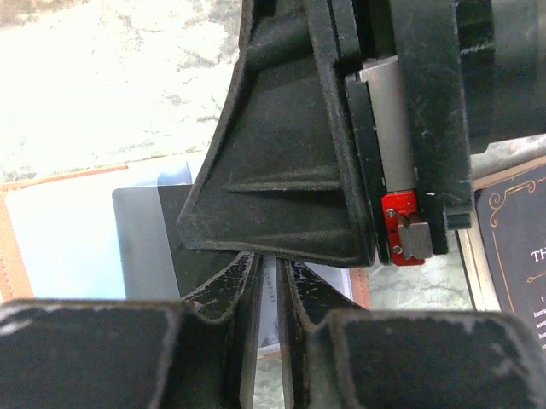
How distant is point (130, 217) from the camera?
5.62 inches

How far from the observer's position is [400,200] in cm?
7.5

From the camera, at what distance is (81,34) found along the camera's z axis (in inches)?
5.63

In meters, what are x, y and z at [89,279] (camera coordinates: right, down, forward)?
(-0.078, 0.031, 0.142)

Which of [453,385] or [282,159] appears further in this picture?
[282,159]

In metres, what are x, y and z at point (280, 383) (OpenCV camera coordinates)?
(0.004, 0.090, 0.170)

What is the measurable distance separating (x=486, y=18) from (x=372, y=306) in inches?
5.71

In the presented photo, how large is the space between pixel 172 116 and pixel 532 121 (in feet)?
0.432

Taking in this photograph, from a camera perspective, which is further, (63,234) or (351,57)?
(63,234)

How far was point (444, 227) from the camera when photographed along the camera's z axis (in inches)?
2.83

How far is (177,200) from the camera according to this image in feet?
0.471

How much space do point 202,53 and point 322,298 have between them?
0.405 feet

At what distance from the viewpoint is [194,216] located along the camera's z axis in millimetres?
123

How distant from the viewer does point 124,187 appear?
14.2 cm

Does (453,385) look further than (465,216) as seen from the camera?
No

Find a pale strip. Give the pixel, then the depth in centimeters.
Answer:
[269,298], 15.8 centimeters

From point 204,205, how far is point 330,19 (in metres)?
0.073

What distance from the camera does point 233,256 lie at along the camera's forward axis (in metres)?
0.146
